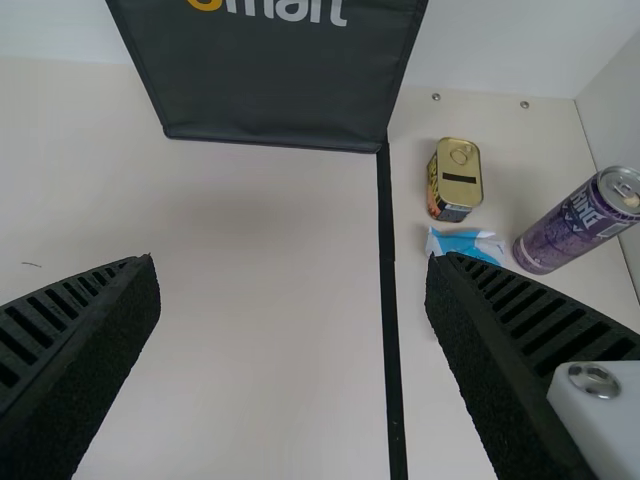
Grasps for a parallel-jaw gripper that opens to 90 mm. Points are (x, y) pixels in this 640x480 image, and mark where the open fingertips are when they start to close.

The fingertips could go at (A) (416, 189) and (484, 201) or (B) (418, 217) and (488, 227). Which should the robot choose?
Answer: A

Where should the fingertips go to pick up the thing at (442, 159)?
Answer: [[418, 178], [483, 208]]

